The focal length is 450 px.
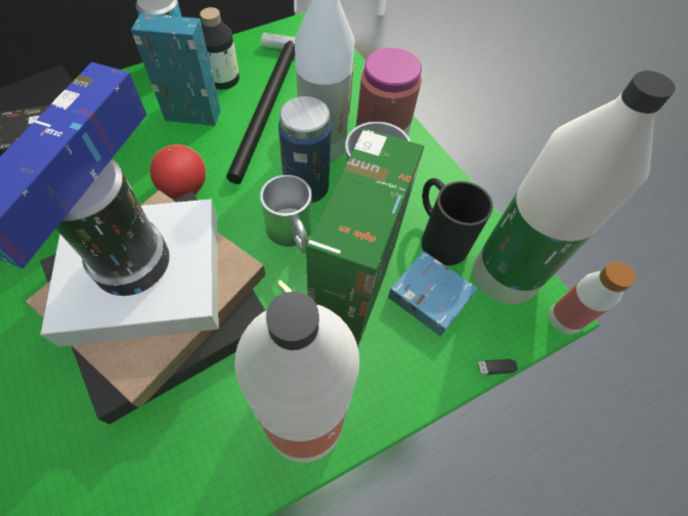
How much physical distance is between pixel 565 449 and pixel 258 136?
1015 millimetres

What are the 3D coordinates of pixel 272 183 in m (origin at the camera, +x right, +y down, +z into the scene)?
(-0.096, -0.099, 0.604)

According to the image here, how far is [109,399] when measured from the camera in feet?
1.59

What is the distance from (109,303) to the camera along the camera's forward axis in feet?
1.54

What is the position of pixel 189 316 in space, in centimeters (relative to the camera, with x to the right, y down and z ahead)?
(-16.2, 6.2, 46.8)

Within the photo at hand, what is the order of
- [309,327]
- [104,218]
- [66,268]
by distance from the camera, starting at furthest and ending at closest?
[66,268], [104,218], [309,327]

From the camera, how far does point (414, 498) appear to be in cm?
104.9

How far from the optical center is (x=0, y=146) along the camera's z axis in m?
0.50

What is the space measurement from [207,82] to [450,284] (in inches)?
18.39

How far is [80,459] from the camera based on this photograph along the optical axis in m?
0.48

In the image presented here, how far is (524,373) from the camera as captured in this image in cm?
121.3

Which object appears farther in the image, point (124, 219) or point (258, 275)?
point (258, 275)

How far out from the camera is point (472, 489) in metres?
1.07

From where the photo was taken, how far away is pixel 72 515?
1.501 ft

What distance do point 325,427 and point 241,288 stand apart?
0.24 meters

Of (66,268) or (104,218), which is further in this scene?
(66,268)

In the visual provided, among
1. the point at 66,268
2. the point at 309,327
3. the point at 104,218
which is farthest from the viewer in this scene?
the point at 66,268

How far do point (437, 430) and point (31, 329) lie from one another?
91.1cm

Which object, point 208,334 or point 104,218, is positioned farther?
point 208,334

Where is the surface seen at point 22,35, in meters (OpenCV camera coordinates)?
(-0.597, -0.413, 0.802)

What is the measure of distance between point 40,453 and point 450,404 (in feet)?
1.54

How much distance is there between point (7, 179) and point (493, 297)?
1.774 feet

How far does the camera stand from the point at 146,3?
2.316 ft
